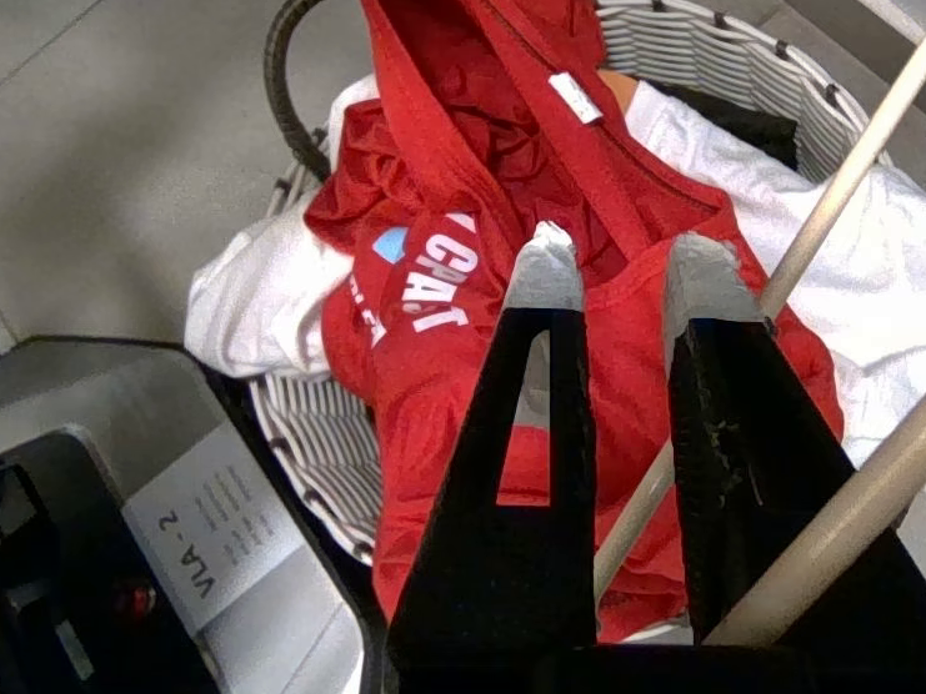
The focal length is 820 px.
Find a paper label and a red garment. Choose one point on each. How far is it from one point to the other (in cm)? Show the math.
Paper label: at (209, 519), depth: about 52.8 cm
Red garment: at (476, 160), depth: about 39.8 cm
Gap in the image plane: about 28.2 cm
Depth gap = 52.8 - 39.8 = 13.0 cm
Distance = sqrt(gap in the image plane^2 + depth gap^2) = sqrt(28.2^2 + 13.0^2) = 31.1 cm
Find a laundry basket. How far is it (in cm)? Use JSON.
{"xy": [681, 45], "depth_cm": 48.8}
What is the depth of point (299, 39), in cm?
90.0
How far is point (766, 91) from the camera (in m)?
0.48
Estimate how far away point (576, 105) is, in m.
0.37
